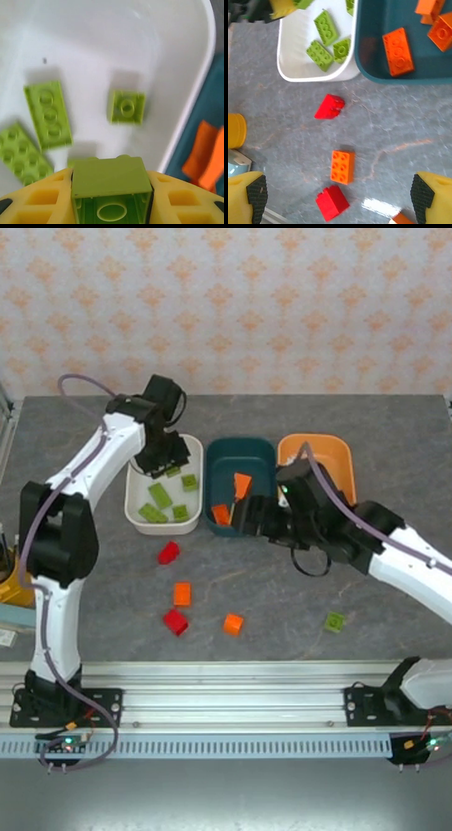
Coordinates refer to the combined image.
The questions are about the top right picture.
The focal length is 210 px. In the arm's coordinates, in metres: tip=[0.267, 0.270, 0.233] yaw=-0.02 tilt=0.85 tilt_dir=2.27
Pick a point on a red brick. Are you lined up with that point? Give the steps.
Red brick: at (332, 202)
Where the gripper would land if lowered straight down: (439, 150)
Offset right in the picture: about -0.149 m
Offset up in the picture: about -0.083 m
Picture right, in the arm's axes = (cos(yaw), sin(yaw)) = (cos(-0.02), sin(-0.02)) = (1.000, -0.020)
Picture up, in the arm's axes = (-sin(yaw), cos(yaw)) = (0.020, 1.000)
Move = offset right * picture right + offset up * picture up = -0.149 * (1.000, -0.020) + (-0.083) * (0.020, 1.000) = (-0.151, -0.080) m
Goal = tip + move = (0.267, 0.270) + (-0.151, -0.080) = (0.116, 0.190) m
Distance to move = sqrt((-0.151)^2 + (-0.080)^2) = 0.171 m
Lined up (within 0.02 m)? 0.171 >= 0.02, so no
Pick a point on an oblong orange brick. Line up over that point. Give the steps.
Oblong orange brick: at (398, 51)
Where the gripper would land if lowered straight down: (439, 150)
Offset right in the picture: about -0.042 m
Offset up in the picture: about 0.137 m
Picture right, in the arm's axes = (cos(yaw), sin(yaw)) = (cos(-0.02), sin(-0.02)) = (1.000, -0.020)
Picture up, in the arm's axes = (-sin(yaw), cos(yaw)) = (0.020, 1.000)
Move = offset right * picture right + offset up * picture up = -0.042 * (1.000, -0.020) + 0.137 * (0.020, 1.000) = (-0.039, 0.138) m
Goal = tip + move = (0.267, 0.270) + (-0.039, 0.138) = (0.228, 0.408) m
Distance to move = sqrt((-0.039)^2 + 0.138^2) = 0.143 m
Lined up before moving (within 0.02 m)? 0.143 >= 0.02, so no
